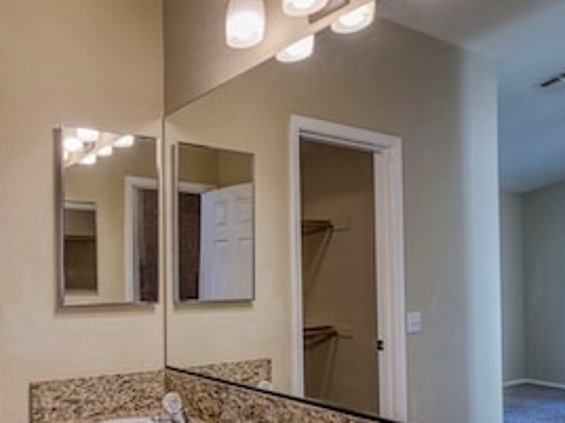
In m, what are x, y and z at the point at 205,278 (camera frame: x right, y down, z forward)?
(-0.32, 0.27, 2.03)

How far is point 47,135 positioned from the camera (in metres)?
1.86

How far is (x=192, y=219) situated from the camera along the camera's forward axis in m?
2.09

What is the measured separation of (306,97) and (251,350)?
2.79ft

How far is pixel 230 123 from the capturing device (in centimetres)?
200

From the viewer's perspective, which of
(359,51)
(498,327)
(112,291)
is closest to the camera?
(498,327)

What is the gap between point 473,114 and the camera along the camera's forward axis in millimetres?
1404

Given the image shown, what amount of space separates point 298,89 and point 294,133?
0.44ft

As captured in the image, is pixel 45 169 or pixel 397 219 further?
pixel 45 169

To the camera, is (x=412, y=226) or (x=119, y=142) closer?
(x=412, y=226)

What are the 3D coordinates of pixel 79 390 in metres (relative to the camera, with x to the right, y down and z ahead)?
(-0.77, 0.67, 1.79)

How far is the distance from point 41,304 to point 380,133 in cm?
126

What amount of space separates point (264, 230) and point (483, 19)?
0.83 meters

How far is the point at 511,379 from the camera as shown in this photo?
4.08 ft

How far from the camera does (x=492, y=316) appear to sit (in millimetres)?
1338

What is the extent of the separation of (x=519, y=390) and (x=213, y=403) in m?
0.99

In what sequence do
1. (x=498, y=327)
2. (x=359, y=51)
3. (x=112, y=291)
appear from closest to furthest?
(x=498, y=327), (x=359, y=51), (x=112, y=291)

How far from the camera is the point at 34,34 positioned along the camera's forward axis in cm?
188

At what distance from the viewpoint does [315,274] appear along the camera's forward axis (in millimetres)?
1674

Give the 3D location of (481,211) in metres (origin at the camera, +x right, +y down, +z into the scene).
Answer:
(0.42, 0.02, 1.34)

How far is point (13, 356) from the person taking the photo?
166 centimetres

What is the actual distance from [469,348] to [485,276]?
0.17 metres

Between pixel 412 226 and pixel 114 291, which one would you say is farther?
pixel 114 291
